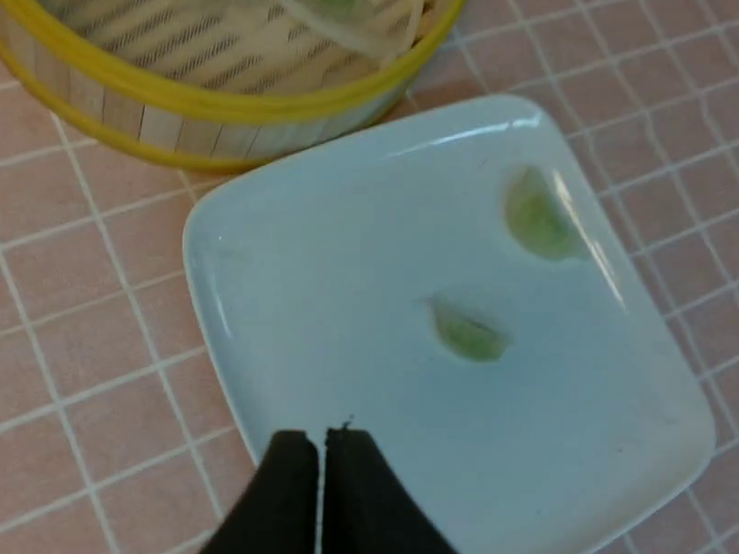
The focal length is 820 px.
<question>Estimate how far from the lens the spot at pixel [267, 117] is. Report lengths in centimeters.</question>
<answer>Around 37.0 centimeters.</answer>
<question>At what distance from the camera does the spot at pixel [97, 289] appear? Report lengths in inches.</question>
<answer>Around 15.1 inches.</answer>
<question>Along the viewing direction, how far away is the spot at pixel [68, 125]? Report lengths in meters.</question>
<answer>Around 0.402 meters.</answer>
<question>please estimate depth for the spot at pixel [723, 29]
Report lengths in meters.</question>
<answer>Around 0.582 meters.</answer>
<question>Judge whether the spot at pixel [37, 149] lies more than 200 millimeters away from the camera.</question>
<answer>Yes.</answer>
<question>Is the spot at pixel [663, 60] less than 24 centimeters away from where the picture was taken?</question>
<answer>No.</answer>
